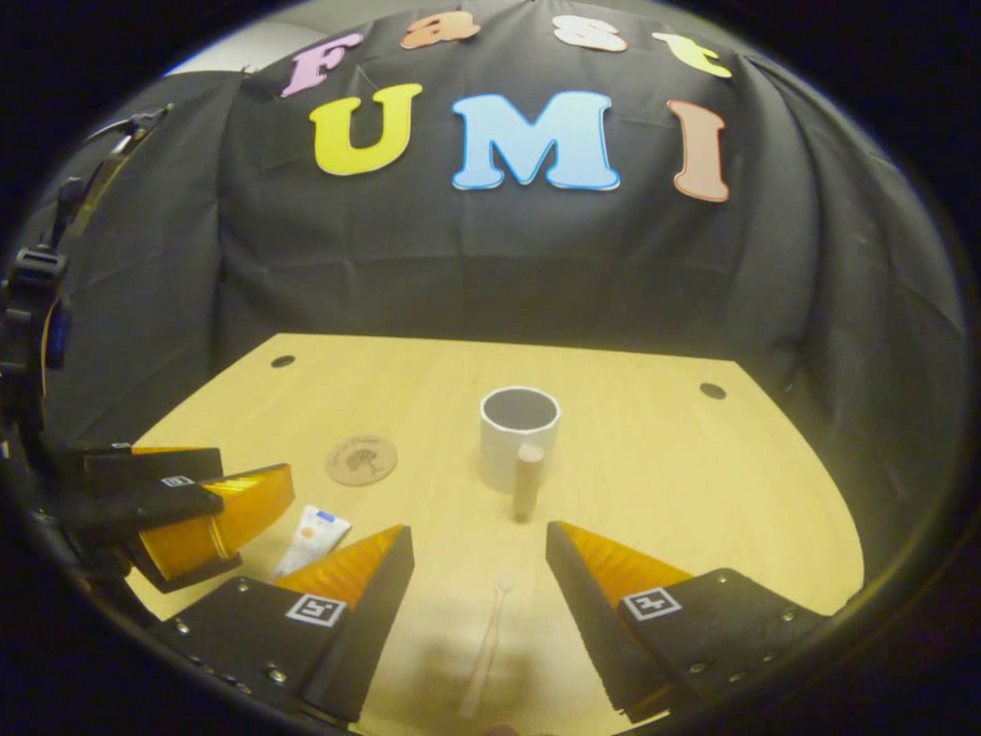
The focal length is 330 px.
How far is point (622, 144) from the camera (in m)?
0.54
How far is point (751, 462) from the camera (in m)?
0.32
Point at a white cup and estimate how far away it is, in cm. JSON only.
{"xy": [517, 410], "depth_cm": 35.8}
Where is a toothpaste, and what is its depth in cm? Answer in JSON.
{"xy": [318, 535], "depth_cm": 25.7}
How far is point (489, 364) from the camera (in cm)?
58.1
